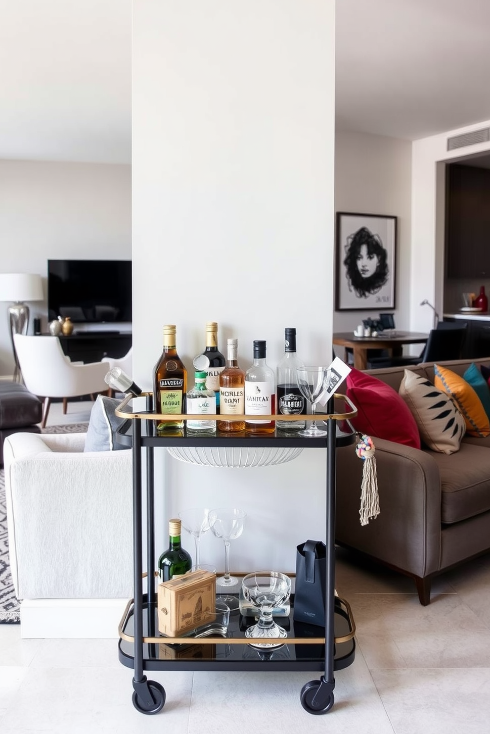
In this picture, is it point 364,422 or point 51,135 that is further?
point 51,135

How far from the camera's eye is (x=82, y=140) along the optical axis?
6.45 meters

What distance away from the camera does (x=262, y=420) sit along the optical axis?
1677 mm

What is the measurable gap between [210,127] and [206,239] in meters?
0.33

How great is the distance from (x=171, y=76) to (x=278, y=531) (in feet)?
4.78

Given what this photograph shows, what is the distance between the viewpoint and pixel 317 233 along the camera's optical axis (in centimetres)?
195

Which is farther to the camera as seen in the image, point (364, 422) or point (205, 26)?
point (364, 422)

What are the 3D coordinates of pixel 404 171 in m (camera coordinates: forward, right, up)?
(6.97, 1.75, 2.16)

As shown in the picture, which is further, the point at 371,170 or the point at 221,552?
the point at 371,170

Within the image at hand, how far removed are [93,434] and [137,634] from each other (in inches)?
33.6

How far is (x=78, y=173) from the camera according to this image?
7.39 m

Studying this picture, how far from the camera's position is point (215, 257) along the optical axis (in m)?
1.95

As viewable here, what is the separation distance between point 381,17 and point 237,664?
12.5 feet

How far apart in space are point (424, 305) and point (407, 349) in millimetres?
525

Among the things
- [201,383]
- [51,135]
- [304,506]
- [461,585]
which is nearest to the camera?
[201,383]

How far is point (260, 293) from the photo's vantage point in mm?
1961

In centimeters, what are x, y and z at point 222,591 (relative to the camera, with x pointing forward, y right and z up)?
(201, -7, -71)

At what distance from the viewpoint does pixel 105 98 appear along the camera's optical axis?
5179mm

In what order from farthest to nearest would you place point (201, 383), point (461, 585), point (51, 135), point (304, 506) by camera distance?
point (51, 135), point (461, 585), point (304, 506), point (201, 383)

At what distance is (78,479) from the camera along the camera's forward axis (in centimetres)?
208

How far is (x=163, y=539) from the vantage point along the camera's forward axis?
6.72 ft

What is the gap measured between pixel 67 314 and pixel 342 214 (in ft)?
11.1

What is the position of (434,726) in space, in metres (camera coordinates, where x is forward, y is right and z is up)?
(1.68, 0.50, -0.95)
